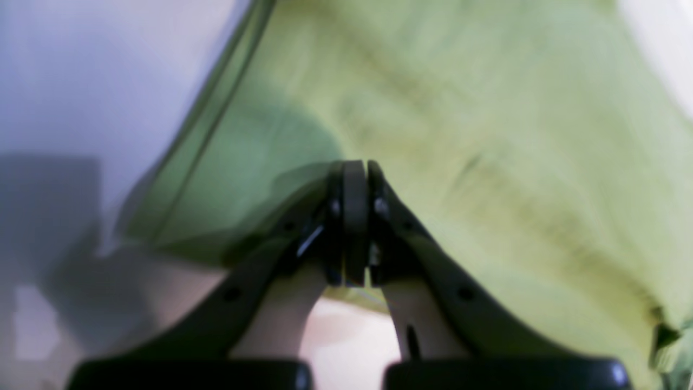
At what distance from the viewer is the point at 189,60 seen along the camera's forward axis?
117mm

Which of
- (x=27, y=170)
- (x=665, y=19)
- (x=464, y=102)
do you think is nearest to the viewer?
(x=27, y=170)

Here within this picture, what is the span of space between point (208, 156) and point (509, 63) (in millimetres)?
179

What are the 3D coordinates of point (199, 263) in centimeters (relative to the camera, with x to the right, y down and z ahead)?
(-6.3, 2.7, 12.1)

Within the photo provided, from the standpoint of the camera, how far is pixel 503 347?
5.2 cm

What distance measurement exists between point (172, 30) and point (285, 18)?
0.148 ft

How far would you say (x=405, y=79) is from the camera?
5.99 inches

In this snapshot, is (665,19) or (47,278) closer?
(47,278)

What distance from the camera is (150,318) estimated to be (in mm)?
116

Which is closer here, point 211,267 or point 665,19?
point 211,267

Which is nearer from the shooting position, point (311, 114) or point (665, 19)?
point (311, 114)

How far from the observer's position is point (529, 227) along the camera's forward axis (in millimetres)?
194

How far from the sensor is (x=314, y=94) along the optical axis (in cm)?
13.5

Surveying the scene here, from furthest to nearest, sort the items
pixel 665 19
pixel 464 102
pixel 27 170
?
1. pixel 665 19
2. pixel 464 102
3. pixel 27 170

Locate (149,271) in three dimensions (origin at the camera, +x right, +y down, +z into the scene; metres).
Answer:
(-0.080, 0.029, 0.115)

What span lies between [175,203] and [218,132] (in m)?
0.033

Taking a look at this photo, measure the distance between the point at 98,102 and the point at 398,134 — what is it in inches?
4.93

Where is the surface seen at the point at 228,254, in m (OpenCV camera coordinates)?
(-0.053, 0.024, 0.125)

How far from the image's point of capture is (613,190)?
0.751ft

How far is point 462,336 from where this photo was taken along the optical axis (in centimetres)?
5.4

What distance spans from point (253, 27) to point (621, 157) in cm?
28.0

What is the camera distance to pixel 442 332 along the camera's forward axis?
60mm

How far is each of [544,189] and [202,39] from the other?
0.213 metres
